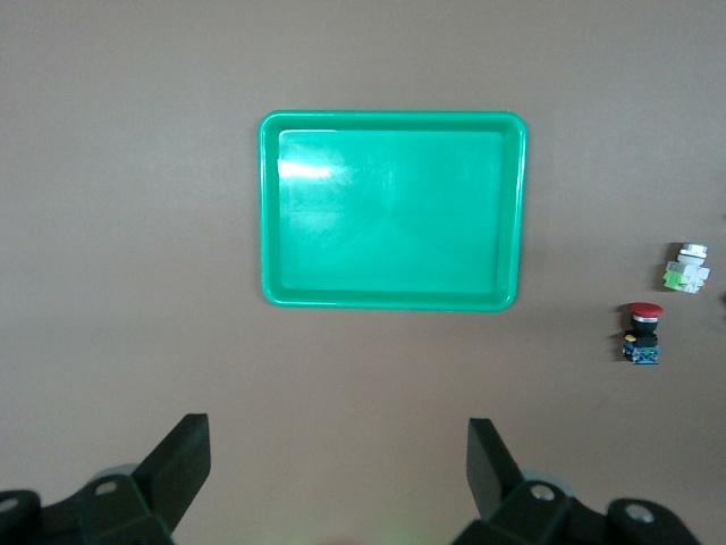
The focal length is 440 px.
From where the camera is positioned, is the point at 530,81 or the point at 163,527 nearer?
the point at 163,527

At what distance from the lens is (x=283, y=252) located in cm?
60.4

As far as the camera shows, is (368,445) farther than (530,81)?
Yes

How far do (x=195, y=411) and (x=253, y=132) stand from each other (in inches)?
16.18

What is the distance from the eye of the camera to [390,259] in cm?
60.0

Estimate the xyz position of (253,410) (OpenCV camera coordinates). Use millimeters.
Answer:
(-167, 196, 647)

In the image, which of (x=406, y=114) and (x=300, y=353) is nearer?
(x=406, y=114)

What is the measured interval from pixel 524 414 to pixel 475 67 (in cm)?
47.9

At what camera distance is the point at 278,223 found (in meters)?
0.59

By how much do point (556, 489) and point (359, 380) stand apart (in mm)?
538

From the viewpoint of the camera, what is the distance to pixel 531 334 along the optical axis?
0.61 metres

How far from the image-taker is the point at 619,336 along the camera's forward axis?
1.992ft

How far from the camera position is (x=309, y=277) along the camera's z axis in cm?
60.9

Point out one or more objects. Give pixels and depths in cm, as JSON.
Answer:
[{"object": "green tray", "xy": [391, 209], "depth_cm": 58.8}, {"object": "pale-green button", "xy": [689, 269], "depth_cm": 55.3}]

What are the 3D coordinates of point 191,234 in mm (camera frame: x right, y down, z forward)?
(-242, -59, 605)

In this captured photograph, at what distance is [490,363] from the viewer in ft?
2.03

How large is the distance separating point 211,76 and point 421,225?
1.101 feet

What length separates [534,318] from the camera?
23.89 inches
